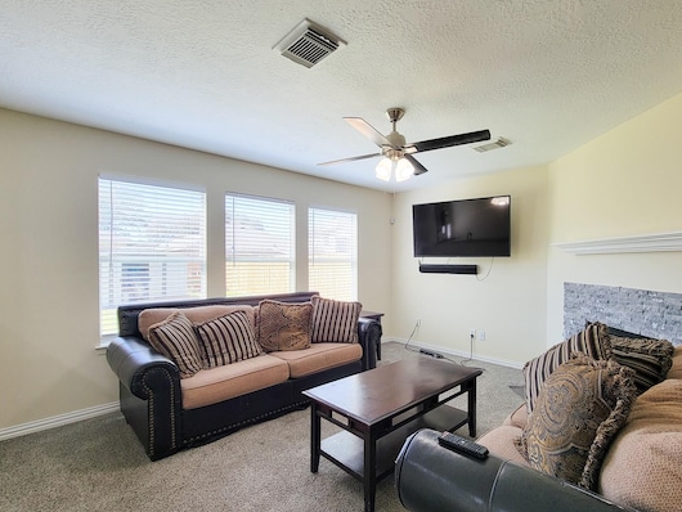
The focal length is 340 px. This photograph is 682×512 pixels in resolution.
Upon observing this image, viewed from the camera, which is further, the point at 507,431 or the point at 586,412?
the point at 507,431

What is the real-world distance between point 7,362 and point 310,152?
305cm

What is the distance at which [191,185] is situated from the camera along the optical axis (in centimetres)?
362

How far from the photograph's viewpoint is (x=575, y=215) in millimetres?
3311

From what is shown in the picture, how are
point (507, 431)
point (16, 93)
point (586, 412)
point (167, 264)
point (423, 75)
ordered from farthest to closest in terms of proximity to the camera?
point (167, 264), point (16, 93), point (423, 75), point (507, 431), point (586, 412)

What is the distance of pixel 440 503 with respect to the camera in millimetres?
957

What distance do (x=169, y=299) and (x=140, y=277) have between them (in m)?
0.32

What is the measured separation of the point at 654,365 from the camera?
135 cm

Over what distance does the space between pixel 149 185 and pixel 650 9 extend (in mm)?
3788

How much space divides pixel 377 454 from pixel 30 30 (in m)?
2.94

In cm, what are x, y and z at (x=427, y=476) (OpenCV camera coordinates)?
(27, 68, 101)

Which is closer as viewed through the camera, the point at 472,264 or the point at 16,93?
the point at 16,93

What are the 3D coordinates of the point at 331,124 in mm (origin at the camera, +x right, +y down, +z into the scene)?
(-67, -1095, 2875)

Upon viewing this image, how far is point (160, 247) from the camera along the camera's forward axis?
11.3 feet

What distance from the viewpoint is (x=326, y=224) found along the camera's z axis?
15.9 ft

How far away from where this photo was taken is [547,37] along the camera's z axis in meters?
1.70

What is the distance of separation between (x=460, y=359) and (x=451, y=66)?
3.67m

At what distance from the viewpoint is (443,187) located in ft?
16.0

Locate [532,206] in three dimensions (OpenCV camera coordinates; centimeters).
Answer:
(234, -60, 400)

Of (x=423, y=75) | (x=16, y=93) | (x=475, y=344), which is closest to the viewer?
(x=423, y=75)

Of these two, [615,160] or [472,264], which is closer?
[615,160]

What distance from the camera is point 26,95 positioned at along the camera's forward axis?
2562mm

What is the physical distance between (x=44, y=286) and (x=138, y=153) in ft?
4.49
